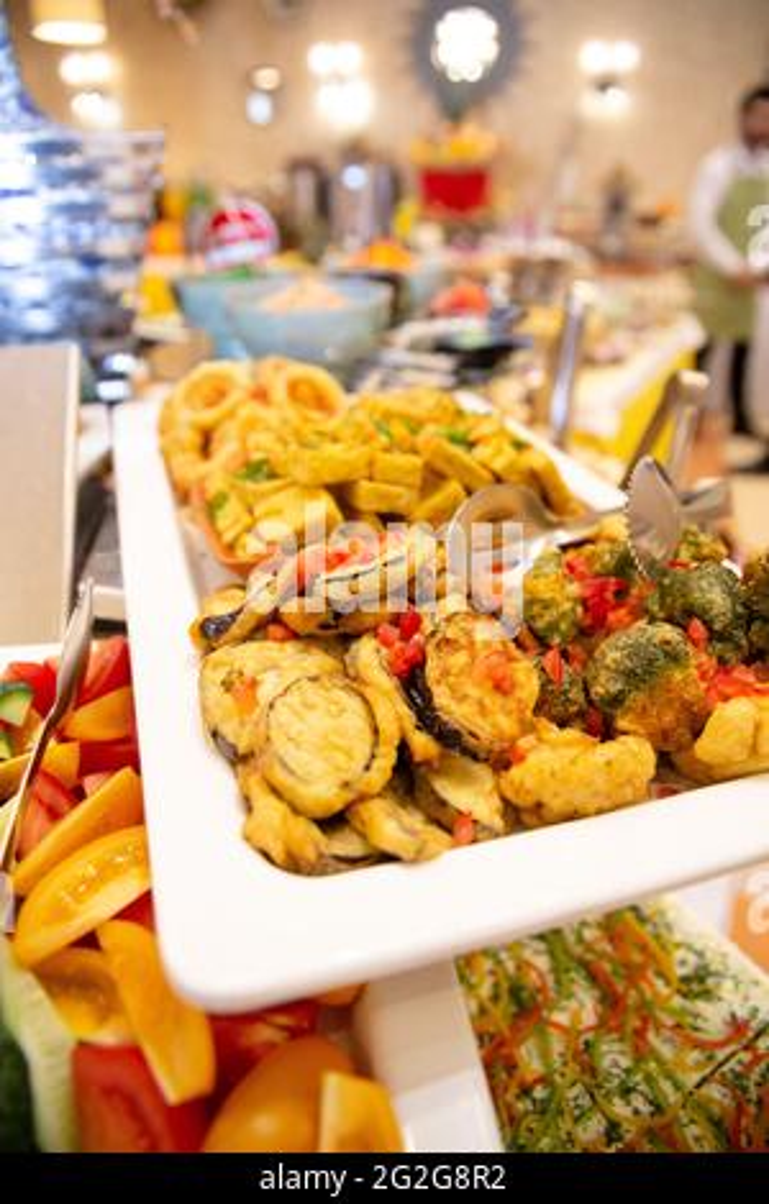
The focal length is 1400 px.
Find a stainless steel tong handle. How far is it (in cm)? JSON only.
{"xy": [683, 418], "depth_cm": 97.0}
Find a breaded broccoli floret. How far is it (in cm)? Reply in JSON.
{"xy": [649, 685], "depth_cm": 62.0}
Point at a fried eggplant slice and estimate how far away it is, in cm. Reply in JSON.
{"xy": [326, 744], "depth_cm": 57.6}
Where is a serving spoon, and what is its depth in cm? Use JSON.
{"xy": [572, 528], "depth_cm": 85.5}
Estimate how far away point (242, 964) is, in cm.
50.3
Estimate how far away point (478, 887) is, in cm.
54.1
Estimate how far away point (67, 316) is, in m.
1.151
